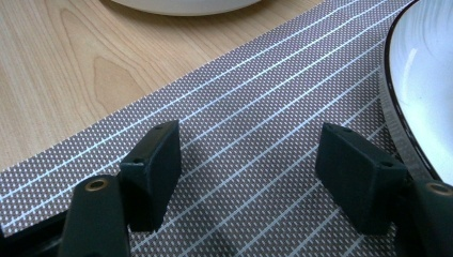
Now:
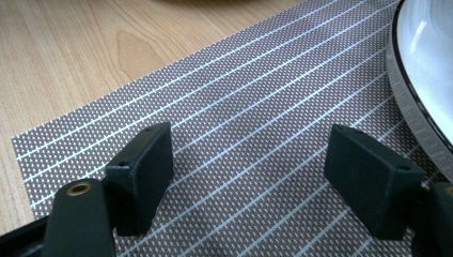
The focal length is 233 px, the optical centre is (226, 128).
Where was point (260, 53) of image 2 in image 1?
[246, 78]
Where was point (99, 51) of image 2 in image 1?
[74, 81]
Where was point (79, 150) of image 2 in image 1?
[48, 197]
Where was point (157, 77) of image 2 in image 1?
[136, 109]
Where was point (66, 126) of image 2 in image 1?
[35, 170]
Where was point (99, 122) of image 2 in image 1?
[72, 163]
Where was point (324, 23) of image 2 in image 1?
[313, 42]
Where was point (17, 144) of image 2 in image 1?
out of view
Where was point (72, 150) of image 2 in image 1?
[40, 198]
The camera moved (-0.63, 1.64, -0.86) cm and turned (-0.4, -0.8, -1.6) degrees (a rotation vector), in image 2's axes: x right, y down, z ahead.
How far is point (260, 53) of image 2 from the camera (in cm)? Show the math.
In image 1: (246, 78)
Lens distortion: small
With the camera's turn undone = (246, 78) rotated by (0.4, 0.8, 1.6) degrees = (251, 77)
Parallax in y = 77 − 53 = 24 px
Pixels from centre = 77 − 128 = -51 px
Depth = (focal length × move down − pixels from centre × move ahead) ÷ parallax = (233 × 1.64 − (-51) × (-0.86)) ÷ 24 = (382.12 − 43.86) ÷ 24 = 338.26 ÷ 24 = 14.1 cm
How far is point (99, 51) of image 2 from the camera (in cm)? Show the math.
In image 1: (74, 81)
Lens distortion: small
With the camera's turn undone = (74, 81) rotated by (0.4, 0.8, 1.6) degrees = (80, 76)
Parallax in y = 76 − 51 = 25 px
Pixels from centre = 76 − 128 = -52 px
Depth = (focal length × move down − pixels from centre × move ahead) ÷ parallax = (233 × 1.64 − (-52) × (-0.86)) ÷ 25 = (382.12 − 44.72) ÷ 25 = 337.4 ÷ 25 = 13.5 cm
